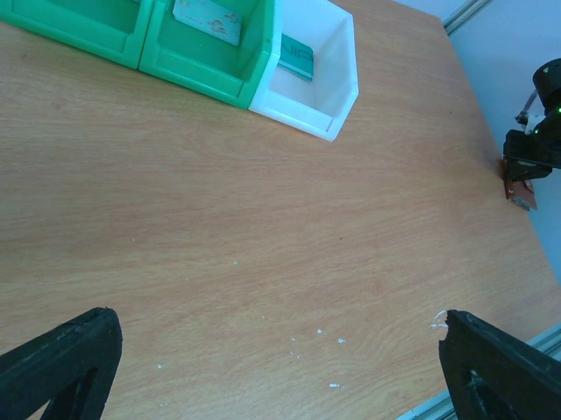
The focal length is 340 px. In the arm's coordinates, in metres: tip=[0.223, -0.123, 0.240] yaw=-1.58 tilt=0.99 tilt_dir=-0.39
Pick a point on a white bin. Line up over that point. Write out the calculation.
White bin: at (307, 114)
Spot straight below the gripper: (140, 351)
Gap right in the picture: about 0.142 m
Gap up in the picture: about 0.278 m
Picture right, in the arm's axes = (cos(yaw), sin(yaw)) = (cos(-1.58), sin(-1.58)) = (-0.009, -1.000)
Picture up, in the arm's axes = (-sin(yaw), cos(yaw)) = (1.000, -0.009)
Move = gap right * picture right + gap up * picture up = 0.142 * (-0.009, -1.000) + 0.278 * (1.000, -0.009) = (0.277, -0.145) m
New position = tip + move = (0.223, -0.123) + (0.277, -0.145) = (0.500, -0.268) m
Distance to move = sqrt(0.277^2 + (-0.145)^2) = 0.313 m
Lined up before the move (within 0.02 m)? 0.313 >= 0.02, so no
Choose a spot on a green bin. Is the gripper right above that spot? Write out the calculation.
Green bin: at (197, 73)
Spot straight below the gripper: (140, 351)
Gap right in the picture: about 0.003 m
Gap up in the picture: about 0.278 m
Picture right, in the arm's axes = (cos(yaw), sin(yaw)) = (cos(-1.58), sin(-1.58)) = (-0.009, -1.000)
Picture up, in the arm's axes = (-sin(yaw), cos(yaw)) = (1.000, -0.009)
Move = gap right * picture right + gap up * picture up = 0.003 * (-0.009, -1.000) + 0.278 * (1.000, -0.009) = (0.278, -0.006) m
New position = tip + move = (0.223, -0.123) + (0.278, -0.006) = (0.501, -0.129) m
Distance to move = sqrt(0.278^2 + (-0.006)^2) = 0.278 m
Lined up (within 0.02 m)? 0.278 >= 0.02, so no
